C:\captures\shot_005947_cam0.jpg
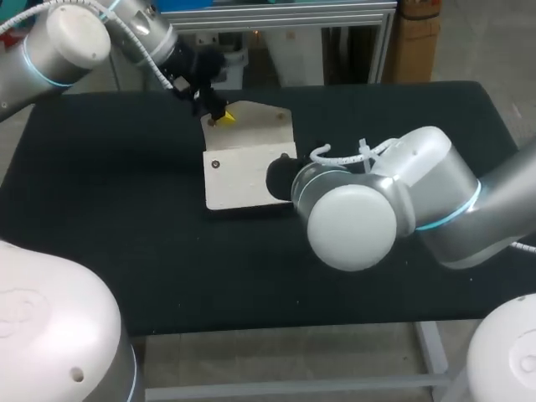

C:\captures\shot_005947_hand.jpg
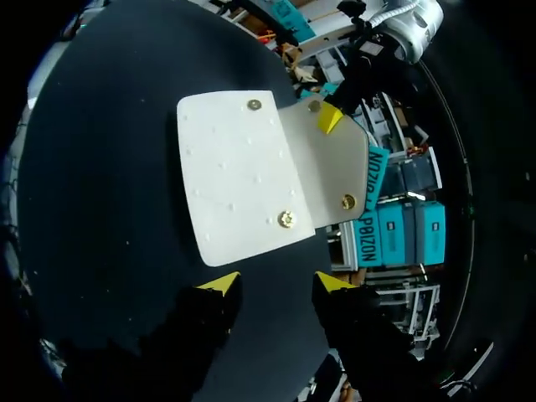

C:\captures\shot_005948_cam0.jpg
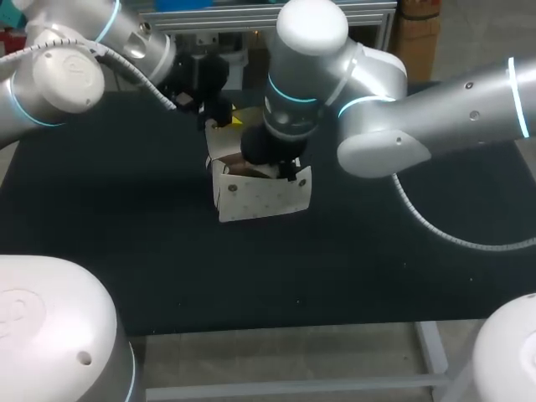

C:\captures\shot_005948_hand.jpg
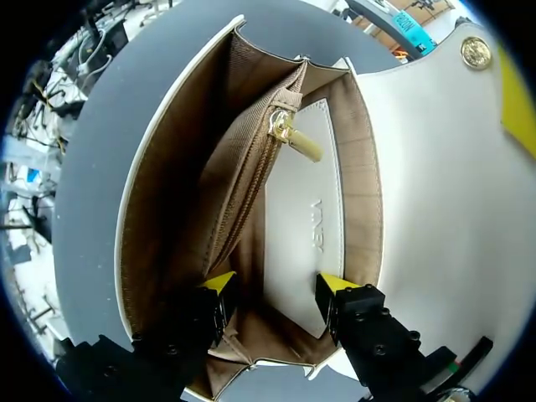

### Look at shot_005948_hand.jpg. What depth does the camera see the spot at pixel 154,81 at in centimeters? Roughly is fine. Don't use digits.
thirteen centimetres

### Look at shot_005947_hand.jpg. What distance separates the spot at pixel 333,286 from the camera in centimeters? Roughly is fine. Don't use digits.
nine centimetres

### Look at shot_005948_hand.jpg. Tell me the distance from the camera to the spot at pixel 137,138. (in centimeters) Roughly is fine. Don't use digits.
thirteen centimetres

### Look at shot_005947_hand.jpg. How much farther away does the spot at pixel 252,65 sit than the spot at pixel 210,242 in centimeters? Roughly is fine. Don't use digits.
twenty-one centimetres

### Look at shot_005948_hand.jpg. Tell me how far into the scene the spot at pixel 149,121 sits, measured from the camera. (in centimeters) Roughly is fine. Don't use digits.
fourteen centimetres

